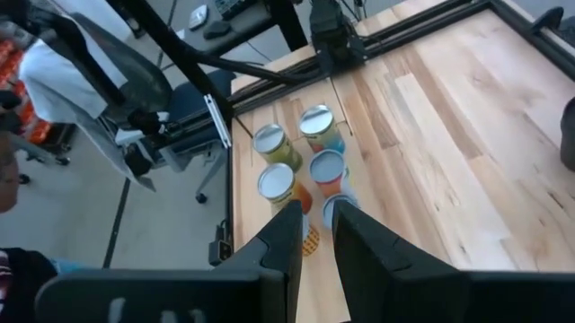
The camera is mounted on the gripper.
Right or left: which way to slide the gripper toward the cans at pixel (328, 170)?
right
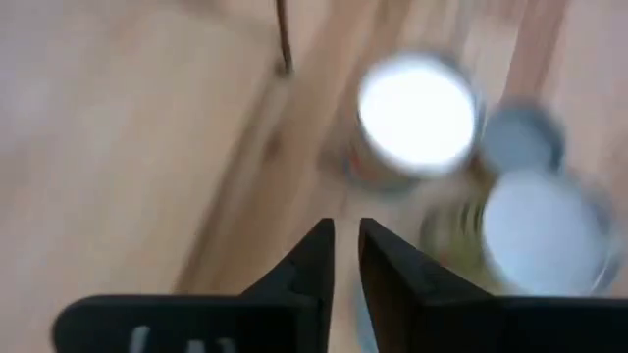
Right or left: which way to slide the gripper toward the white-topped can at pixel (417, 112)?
right
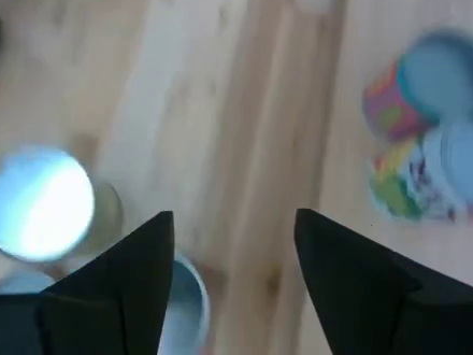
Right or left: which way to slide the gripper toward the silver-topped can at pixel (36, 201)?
left
